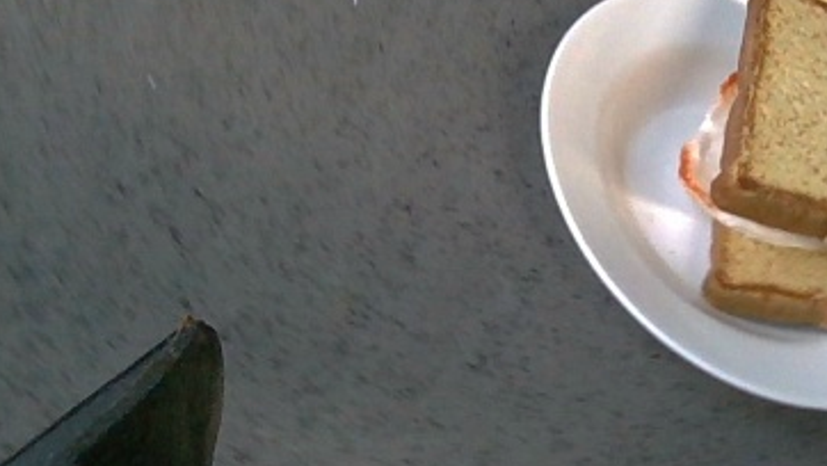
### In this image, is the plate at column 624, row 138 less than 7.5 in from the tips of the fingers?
No.

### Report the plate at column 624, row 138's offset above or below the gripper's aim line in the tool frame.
Down: 4.4 in.

